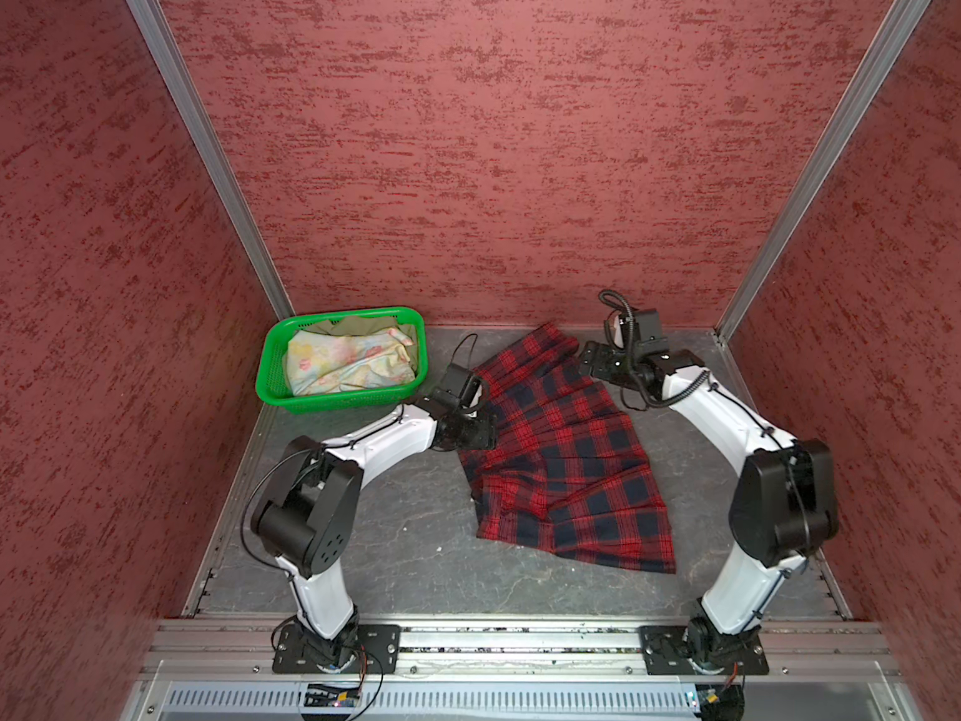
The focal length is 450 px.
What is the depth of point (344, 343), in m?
1.115
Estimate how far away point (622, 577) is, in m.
0.833
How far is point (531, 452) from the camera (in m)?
0.977
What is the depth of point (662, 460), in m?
0.995
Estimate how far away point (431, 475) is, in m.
0.963
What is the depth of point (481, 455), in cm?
98.1
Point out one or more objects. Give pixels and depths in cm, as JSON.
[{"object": "olive green garment", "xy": [348, 326], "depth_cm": 113.2}, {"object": "pastel floral skirt", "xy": [368, 357], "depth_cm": 106.8}]
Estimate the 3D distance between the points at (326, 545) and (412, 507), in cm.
44.1
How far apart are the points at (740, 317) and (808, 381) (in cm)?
31.2
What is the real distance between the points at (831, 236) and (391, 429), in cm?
93.6
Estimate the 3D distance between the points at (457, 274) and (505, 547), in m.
0.647
